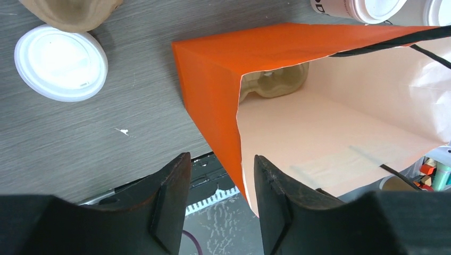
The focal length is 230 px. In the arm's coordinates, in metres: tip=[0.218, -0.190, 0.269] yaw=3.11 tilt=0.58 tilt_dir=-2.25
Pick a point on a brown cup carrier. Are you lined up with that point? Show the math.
Brown cup carrier: pixel (75, 16)
Where the gripper would land: (165, 79)
Error right in the image ≈ -0.096 m
Error up in the image ≈ 0.088 m
Image right, in the arm's axes = (cos(yaw), sin(yaw)) = (cos(3.11), sin(3.11)) = (-1.000, 0.032)
Image up, in the arm's axes = (-sin(yaw), cos(yaw)) = (-0.032, -1.000)
Move = error right × image right + error up × image up = -0.096 × (-1.000, 0.032) + 0.088 × (-0.032, -1.000) = (0.093, -0.091) m
New position = tip + move = (0.218, -0.190) + (0.093, -0.091) = (0.311, -0.281) m
Distance to move = √(0.093² + (-0.091)²) = 0.130 m
Lined up (within 0.02 m)? 0.130 ≥ 0.02, so no
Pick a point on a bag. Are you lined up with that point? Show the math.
Bag: pixel (364, 119)
Where the gripper would land: (165, 79)
Error right in the image ≈ 0.213 m
Error up in the image ≈ -0.028 m
Image right, in the arm's axes = (cos(yaw), sin(yaw)) = (cos(3.11), sin(3.11)) = (-1.000, 0.032)
Image up, in the arm's axes = (-sin(yaw), cos(yaw)) = (-0.032, -1.000)
Move = error right × image right + error up × image up = 0.213 × (-1.000, 0.032) + (-0.028) × (-0.032, -1.000) = (-0.212, 0.035) m
New position = tip + move = (0.218, -0.190) + (-0.212, 0.035) = (0.006, -0.155) m
Distance to move = √((-0.212)² + 0.035²) = 0.215 m
Lined up (within 0.02 m)? 0.215 ≥ 0.02, so no
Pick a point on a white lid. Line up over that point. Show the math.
White lid: pixel (60, 58)
Where the gripper would land: (165, 79)
Error right in the image ≈ -0.127 m
Error up in the image ≈ 0.043 m
Image right, in the arm's axes = (cos(yaw), sin(yaw)) = (cos(3.11), sin(3.11)) = (-1.000, 0.032)
Image up, in the arm's axes = (-sin(yaw), cos(yaw)) = (-0.032, -1.000)
Move = error right × image right + error up × image up = -0.127 × (-1.000, 0.032) + 0.043 × (-0.032, -1.000) = (0.126, -0.047) m
New position = tip + move = (0.218, -0.190) + (0.126, -0.047) = (0.344, -0.237) m
Distance to move = √(0.126² + (-0.047)²) = 0.134 m
Lined up before moving (within 0.02 m)? 0.134 ≥ 0.02, so no
